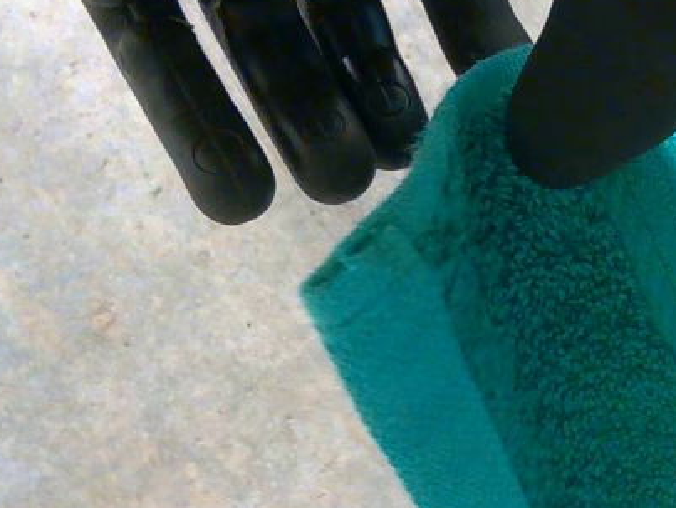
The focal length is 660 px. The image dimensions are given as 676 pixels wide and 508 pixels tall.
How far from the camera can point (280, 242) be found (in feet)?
2.405

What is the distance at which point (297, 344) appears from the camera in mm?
731

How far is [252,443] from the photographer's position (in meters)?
0.719

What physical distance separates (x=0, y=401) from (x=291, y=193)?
34.9cm

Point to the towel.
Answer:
[673, 388]

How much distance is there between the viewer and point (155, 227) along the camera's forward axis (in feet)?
2.338

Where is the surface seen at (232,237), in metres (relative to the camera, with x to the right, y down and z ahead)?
(-0.112, -0.019, 0.725)

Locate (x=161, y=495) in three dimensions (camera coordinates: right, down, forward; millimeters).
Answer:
(-176, 243, 703)

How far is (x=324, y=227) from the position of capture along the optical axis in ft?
2.433

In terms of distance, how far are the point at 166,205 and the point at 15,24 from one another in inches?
9.45

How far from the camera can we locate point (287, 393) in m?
0.727

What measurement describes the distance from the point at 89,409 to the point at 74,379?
34 mm

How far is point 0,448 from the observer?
0.682 m

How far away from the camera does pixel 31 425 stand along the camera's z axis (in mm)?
687

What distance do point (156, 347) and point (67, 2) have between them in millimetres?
375
